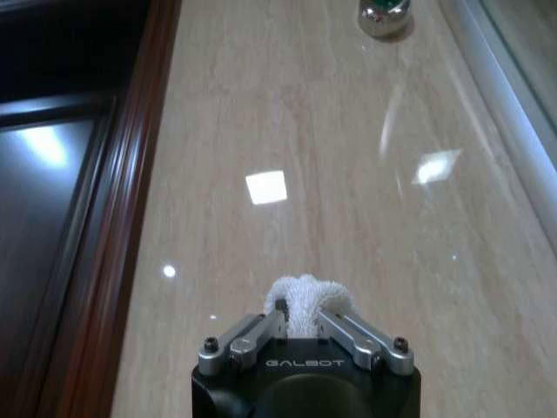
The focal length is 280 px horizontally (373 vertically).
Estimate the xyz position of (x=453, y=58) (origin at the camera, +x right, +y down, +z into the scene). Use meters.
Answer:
(0.251, -0.168, 0.409)

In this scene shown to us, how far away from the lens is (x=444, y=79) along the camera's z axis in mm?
393

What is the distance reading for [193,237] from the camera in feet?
1.189

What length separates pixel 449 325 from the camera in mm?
277

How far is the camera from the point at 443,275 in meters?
0.293

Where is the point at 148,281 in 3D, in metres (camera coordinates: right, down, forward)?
(-0.159, 0.061, 0.340)

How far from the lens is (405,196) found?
0.325 m

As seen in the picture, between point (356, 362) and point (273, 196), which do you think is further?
point (273, 196)

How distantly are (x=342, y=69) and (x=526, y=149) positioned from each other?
25.1 cm

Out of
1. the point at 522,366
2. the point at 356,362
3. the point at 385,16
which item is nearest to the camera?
the point at 356,362

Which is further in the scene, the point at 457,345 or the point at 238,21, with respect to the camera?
the point at 238,21

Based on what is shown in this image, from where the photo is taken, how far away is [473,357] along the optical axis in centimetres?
26.6

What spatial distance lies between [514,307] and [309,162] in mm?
248

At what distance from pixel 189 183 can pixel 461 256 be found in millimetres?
339

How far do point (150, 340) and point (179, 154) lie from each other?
200mm

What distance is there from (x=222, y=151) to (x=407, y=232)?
261 millimetres

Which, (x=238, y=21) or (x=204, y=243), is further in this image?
(x=238, y=21)

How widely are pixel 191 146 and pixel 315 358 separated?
0.350 m

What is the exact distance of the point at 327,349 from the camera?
138 mm

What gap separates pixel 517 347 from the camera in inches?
10.40

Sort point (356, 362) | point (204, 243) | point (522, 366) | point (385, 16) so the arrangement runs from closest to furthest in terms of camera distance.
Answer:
point (356, 362) → point (522, 366) → point (204, 243) → point (385, 16)

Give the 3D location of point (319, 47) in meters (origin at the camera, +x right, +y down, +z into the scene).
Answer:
(0.066, -0.208, 0.474)

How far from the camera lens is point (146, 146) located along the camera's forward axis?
1.331 feet
